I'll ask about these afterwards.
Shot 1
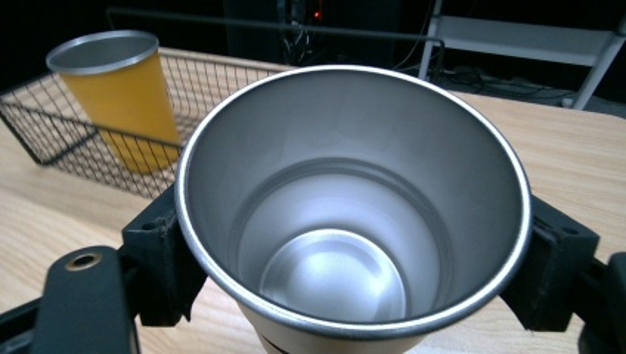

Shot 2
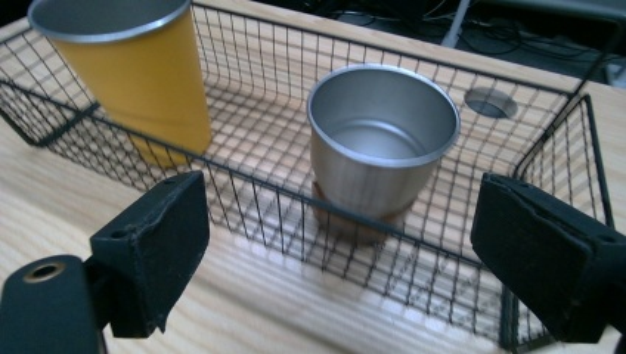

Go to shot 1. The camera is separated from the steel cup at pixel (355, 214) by 12.0cm.
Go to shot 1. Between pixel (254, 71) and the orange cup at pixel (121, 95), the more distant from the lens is pixel (254, 71).
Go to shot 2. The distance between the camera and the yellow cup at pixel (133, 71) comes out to 17.5cm.
